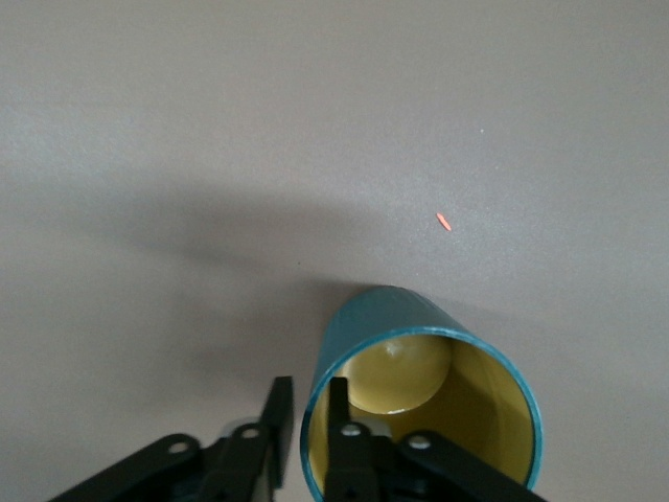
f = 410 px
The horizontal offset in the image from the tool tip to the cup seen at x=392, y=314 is 3.2 cm to the right.
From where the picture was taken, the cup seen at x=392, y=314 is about 15.5 cm away.
